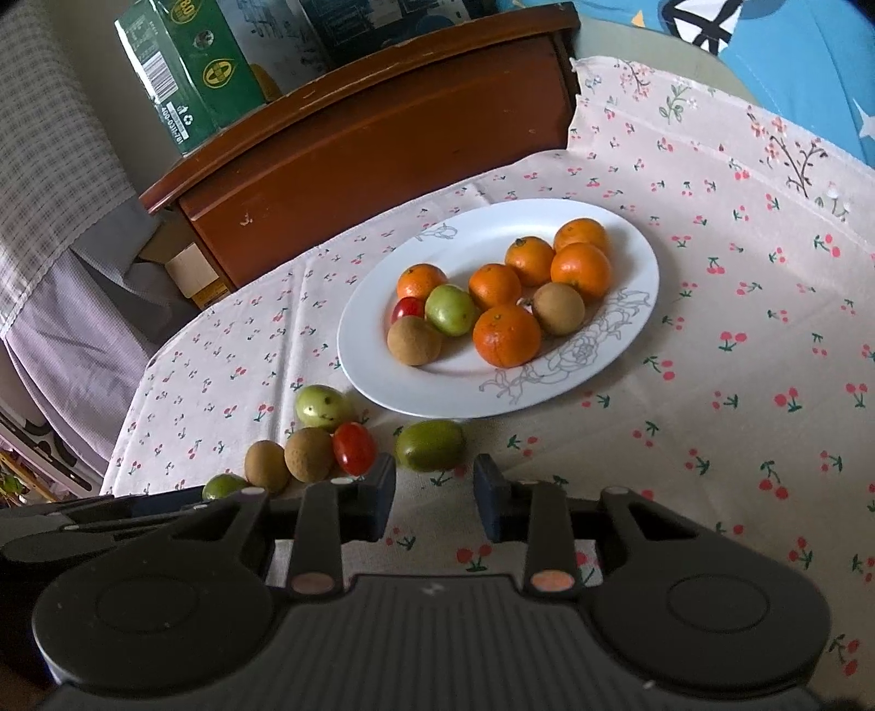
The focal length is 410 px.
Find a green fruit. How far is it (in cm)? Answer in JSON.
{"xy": [432, 445], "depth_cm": 17.4}
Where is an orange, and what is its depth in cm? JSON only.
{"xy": [506, 332], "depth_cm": 18.9}
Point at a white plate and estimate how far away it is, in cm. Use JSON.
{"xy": [460, 386], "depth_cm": 20.0}
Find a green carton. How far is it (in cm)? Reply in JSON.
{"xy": [196, 75], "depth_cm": 26.5}
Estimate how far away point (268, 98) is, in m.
0.301
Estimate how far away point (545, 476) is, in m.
0.158
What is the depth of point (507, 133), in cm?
36.9
